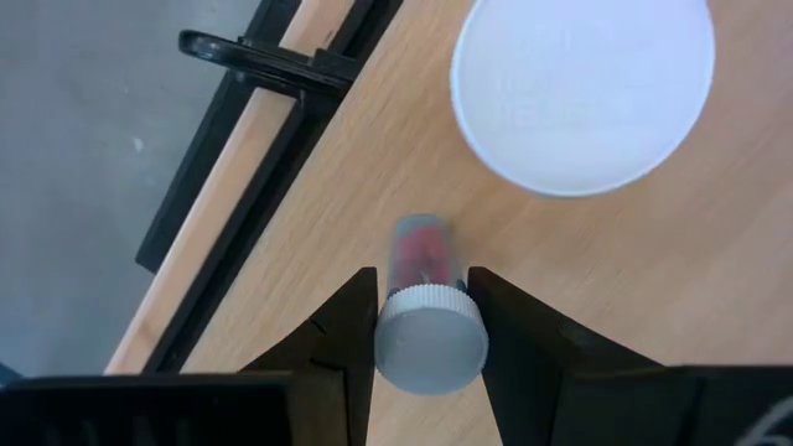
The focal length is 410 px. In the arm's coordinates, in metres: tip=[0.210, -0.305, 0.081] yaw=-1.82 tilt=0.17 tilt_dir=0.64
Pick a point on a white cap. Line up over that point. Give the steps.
White cap: pixel (430, 335)
Spot straight below the gripper: (433, 289)
Error right in the image ~ 0.001 m
Error up in the image ~ 0.001 m
Image right, in the arm's axes = (cos(yaw), sin(yaw)) = (cos(-1.82), sin(-1.82)) = (-0.247, -0.969)
Image up, in the arm's axes = (-sin(yaw), cos(yaw)) = (0.969, -0.247)
Move = error right * image right + error up * image up = 0.001 * (-0.247, -0.969) + 0.001 * (0.969, -0.247) = (0.001, -0.001) m
Goal = tip + move = (0.210, -0.305) + (0.001, -0.001) = (0.211, -0.306) m
Length of the move = sqrt(0.001**2 + (-0.001)**2) = 0.001 m
Lined up before the move (within 0.02 m)? 0.001 < 0.02, so yes
